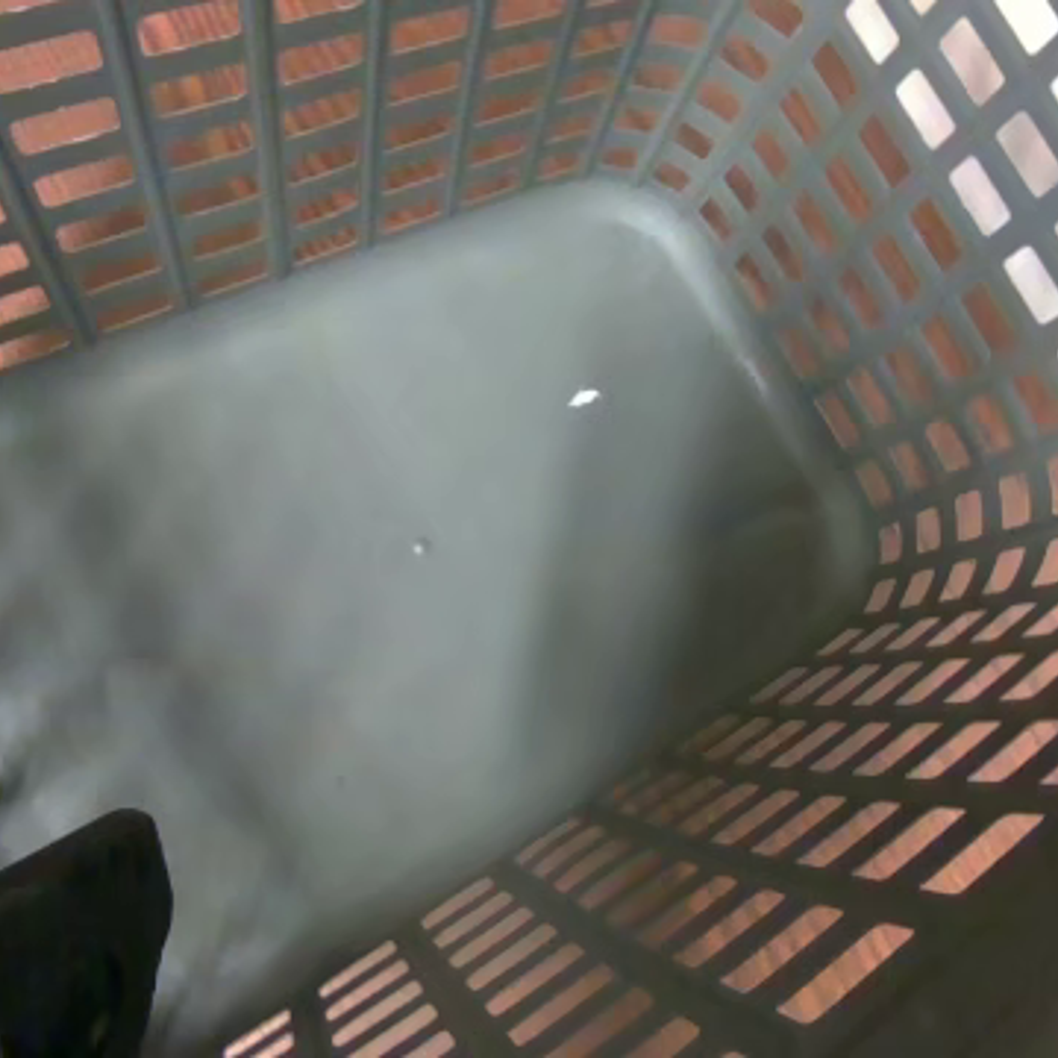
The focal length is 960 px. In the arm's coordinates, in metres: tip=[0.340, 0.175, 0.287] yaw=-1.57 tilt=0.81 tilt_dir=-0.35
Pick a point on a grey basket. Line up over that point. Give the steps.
Grey basket: at (1056, 442)
Going straight down, the gripper lands at: (360, 830)
Offset right in the image ≈ 0.207 m
Offset up in the image ≈ 0.129 m
Image right, in the arm's axes = (cos(yaw), sin(yaw)) = (cos(-1.57), sin(-1.57)) = (0.001, -1.000)
Image up, in the arm's axes = (-sin(yaw), cos(yaw)) = (1.000, 0.001)
Move = offset right * image right + offset up * image up = 0.207 * (0.001, -1.000) + 0.129 * (1.000, 0.001) = (0.129, -0.207) m
Goal = tip + move = (0.340, 0.175) + (0.129, -0.207) = (0.469, -0.032) m
Length of the move = sqrt(0.129^2 + (-0.207)^2) = 0.244 m
Lined up before moving (within 0.02 m)? 0.244 >= 0.02, so no
